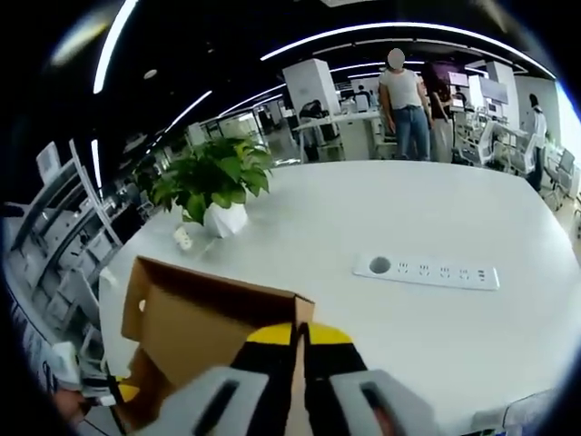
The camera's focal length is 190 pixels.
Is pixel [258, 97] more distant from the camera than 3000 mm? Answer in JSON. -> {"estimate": true}
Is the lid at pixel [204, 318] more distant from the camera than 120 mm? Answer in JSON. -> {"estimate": true}
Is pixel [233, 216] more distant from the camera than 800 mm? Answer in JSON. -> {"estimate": false}
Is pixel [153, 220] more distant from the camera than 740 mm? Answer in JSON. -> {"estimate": true}
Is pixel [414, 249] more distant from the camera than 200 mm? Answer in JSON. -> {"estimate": true}
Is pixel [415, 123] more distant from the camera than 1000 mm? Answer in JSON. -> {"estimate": true}
